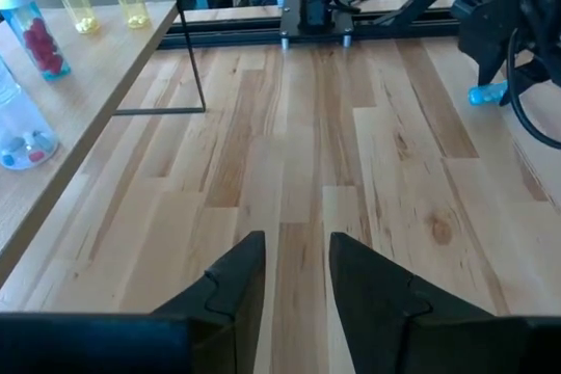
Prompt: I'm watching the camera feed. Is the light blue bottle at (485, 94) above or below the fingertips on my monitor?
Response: Above.

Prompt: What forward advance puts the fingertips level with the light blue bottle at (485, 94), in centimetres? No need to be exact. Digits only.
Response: 35

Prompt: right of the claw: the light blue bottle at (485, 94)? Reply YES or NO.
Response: YES.

